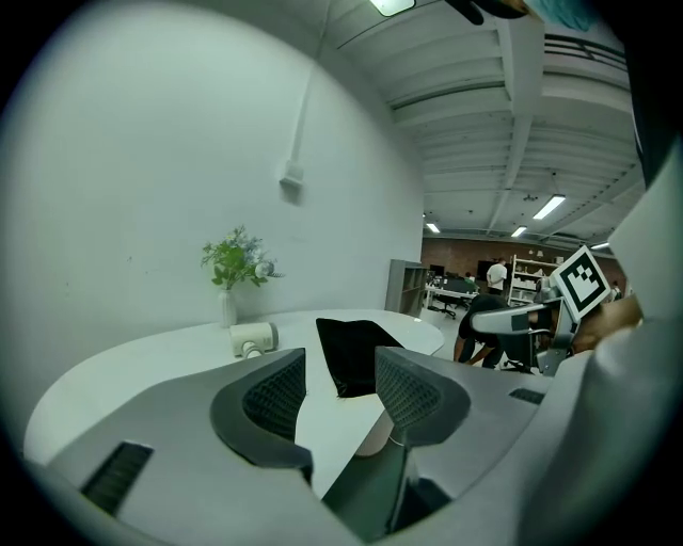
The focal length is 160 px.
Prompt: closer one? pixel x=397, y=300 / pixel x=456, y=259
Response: Pixel x=397, y=300.

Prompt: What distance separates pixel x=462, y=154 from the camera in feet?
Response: Around 5.9 ft.

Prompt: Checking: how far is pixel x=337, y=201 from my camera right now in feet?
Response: Around 2.8 ft.

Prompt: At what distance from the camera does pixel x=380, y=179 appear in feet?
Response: Around 3.9 ft.

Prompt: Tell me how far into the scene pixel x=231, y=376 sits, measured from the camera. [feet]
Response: Around 0.2 ft.

